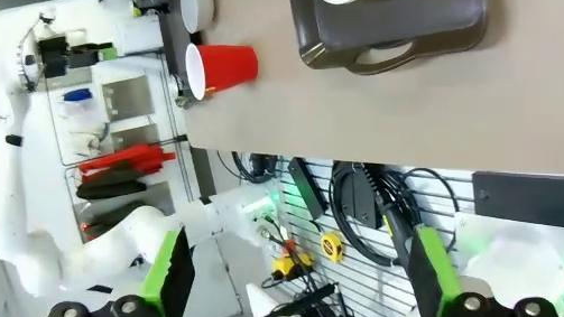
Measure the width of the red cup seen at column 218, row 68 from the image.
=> ~0.078 m
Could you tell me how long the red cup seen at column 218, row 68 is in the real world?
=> ~0.124 m
